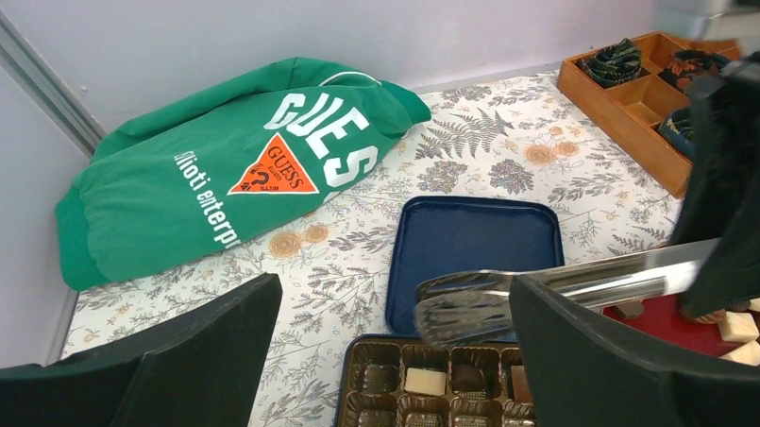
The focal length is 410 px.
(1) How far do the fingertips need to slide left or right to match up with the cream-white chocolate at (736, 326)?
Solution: right 319 millimetres
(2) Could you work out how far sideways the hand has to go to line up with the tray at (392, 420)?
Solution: left 6 millimetres
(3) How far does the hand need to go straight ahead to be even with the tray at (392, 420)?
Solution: 21 millimetres
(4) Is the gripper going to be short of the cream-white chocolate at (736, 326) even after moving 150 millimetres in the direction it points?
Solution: no
